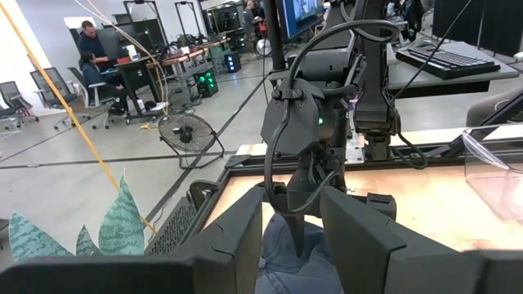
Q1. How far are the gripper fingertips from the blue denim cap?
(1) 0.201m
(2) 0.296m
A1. (2) 0.296m

